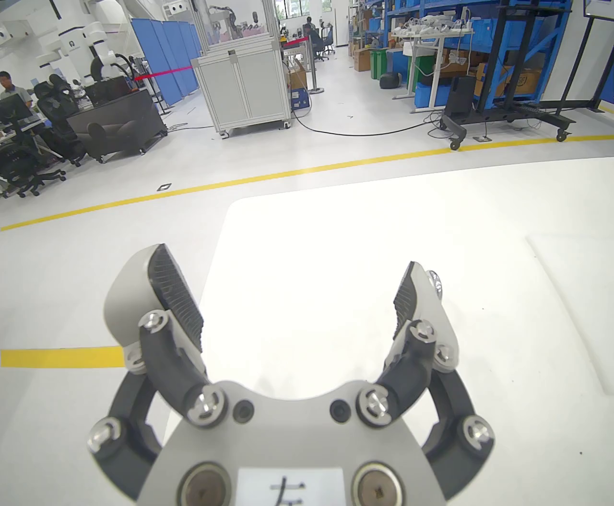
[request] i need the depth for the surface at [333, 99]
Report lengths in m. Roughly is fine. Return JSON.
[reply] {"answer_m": 3.5}
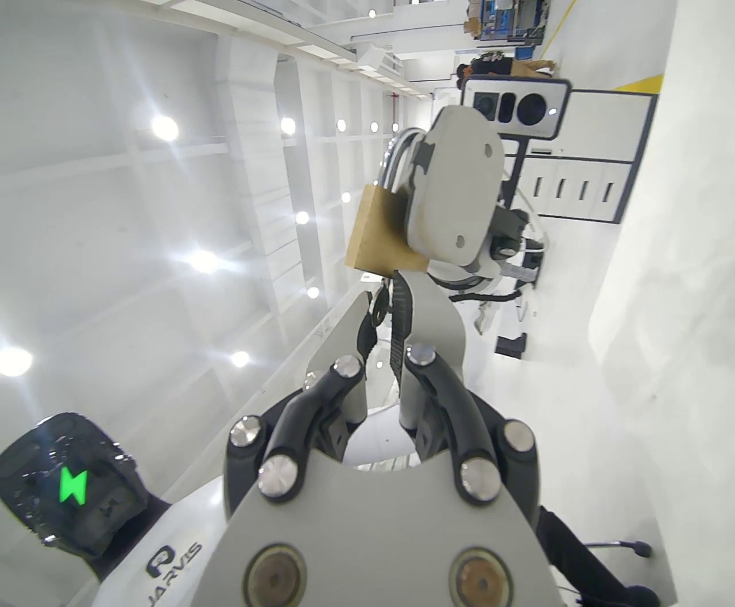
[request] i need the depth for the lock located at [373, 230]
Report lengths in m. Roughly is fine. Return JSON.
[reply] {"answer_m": 0.1}
